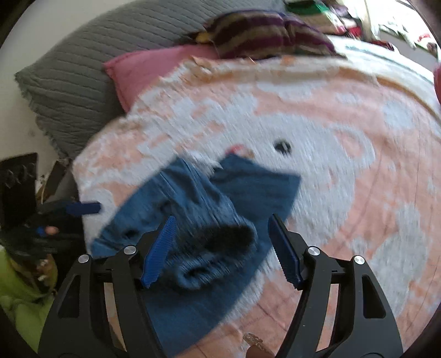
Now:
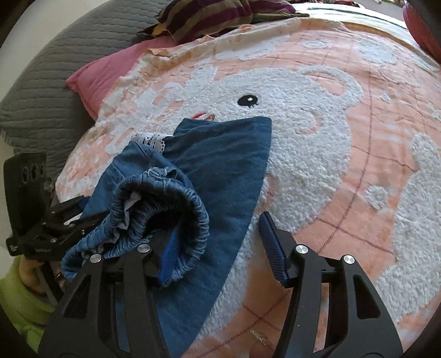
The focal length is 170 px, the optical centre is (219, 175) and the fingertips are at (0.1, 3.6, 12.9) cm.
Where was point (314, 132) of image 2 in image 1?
[328, 189]
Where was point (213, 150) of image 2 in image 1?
[253, 189]
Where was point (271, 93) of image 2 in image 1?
[302, 145]
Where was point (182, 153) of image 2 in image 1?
[225, 183]
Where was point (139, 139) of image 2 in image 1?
[187, 158]
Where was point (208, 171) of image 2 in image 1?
[247, 205]
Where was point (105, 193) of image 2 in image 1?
[149, 199]
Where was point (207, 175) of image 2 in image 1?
[246, 208]
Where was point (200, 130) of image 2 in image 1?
[245, 169]
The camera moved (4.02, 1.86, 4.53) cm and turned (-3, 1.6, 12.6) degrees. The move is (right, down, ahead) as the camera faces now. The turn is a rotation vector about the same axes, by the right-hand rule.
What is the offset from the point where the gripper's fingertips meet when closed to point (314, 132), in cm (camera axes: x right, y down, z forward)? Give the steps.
In image 1: (328, 189)
Lens distortion: too large to triangulate
Depth by eye ≈ 13.4 cm
Right of the camera ≈ 8.6 cm
Down from the camera ≈ -3.9 cm
Offset = (right, down, depth) − fingertips = (8.6, -3.9, 13.4) − (0.1, 3.6, 12.9) = (8.5, -7.5, 0.5) cm
Would closing now pinch that exact spot? no
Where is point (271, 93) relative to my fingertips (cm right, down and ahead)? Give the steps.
In image 1: (302, 145)
Lens distortion: too large to triangulate
Depth by eye ≈ 18.7 cm
Right of the camera ≈ 6.4 cm
Down from the camera ≈ -10.3 cm
Offset = (right, down, depth) − fingertips = (6.4, -10.3, 18.7) − (0.1, 3.6, 12.9) = (6.3, -13.9, 5.8) cm
Would closing now pinch that exact spot? no
